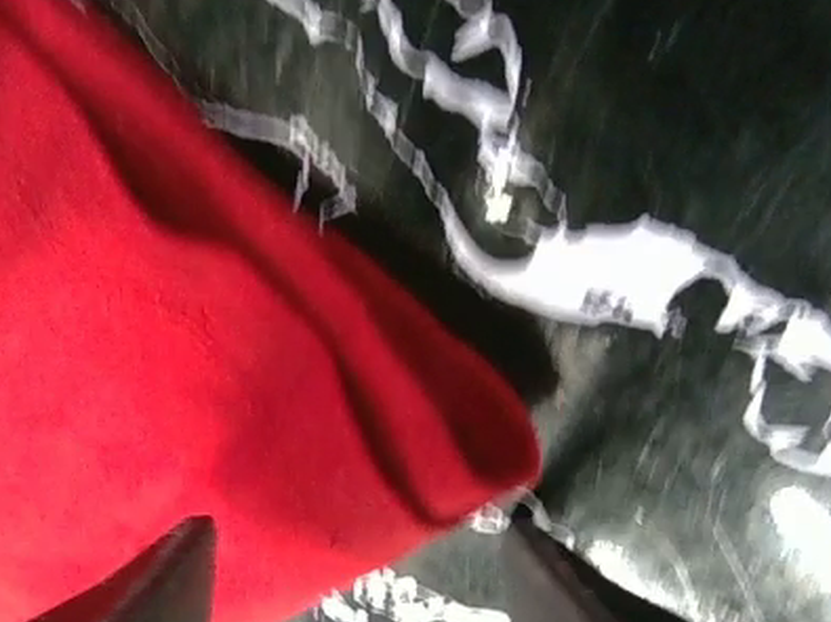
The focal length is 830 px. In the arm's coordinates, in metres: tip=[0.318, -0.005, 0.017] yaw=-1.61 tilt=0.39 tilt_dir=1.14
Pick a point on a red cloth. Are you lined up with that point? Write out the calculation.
Red cloth: pixel (9, 328)
Spot straight below the gripper: (356, 538)
Error right in the picture ≈ -0.068 m
Error up in the picture ≈ 0.029 m
Picture right, in the arm's axes = (cos(yaw), sin(yaw)) = (cos(-1.61), sin(-1.61)) = (-0.039, -0.999)
Picture up, in the arm's axes = (-sin(yaw), cos(yaw)) = (0.999, -0.039)
Move = error right * picture right + error up * picture up = -0.068 * (-0.039, -0.999) + 0.029 * (0.999, -0.039) = (0.032, 0.067) m
Goal = tip + move = (0.318, -0.005) + (0.032, 0.067) = (0.350, 0.062) m
Distance to move = sqrt(0.032^2 + 0.067^2) = 0.074 m
Lined up (within 0.02 m)? 0.074 >= 0.02, so no
